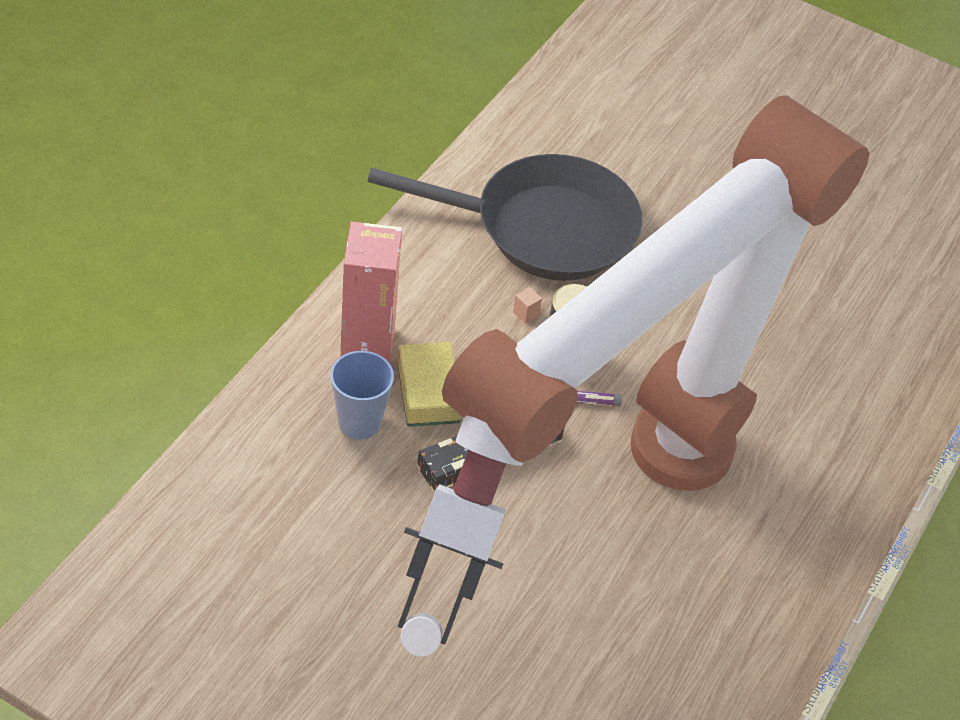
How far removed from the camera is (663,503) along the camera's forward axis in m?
2.25

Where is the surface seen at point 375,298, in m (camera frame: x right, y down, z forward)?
(-0.136, -0.080, 2.240)

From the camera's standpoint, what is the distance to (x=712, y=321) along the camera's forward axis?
210.2cm

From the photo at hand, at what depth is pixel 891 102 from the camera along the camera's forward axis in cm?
279.8

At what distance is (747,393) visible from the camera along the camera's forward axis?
7.143ft

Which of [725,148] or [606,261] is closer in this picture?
[606,261]

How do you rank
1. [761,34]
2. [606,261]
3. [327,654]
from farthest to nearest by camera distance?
[761,34] → [606,261] → [327,654]

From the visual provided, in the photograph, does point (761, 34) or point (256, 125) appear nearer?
point (761, 34)

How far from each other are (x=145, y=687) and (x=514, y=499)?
0.53 m

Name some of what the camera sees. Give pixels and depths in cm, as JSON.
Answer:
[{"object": "block", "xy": [527, 305], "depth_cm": 240.4}, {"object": "cylinder", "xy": [421, 634], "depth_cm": 196.9}]

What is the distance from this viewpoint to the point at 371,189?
3739 millimetres

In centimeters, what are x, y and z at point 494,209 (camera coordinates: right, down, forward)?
(2.2, -22.3, 254.8)

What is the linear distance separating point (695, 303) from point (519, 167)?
34.0 centimetres

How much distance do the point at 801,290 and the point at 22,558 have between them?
148.3 cm

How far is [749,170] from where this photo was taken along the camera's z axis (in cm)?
194.2

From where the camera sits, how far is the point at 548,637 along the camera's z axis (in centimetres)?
211.3

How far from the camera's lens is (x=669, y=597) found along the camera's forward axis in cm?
216.5

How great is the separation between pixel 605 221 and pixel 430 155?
131.4 cm
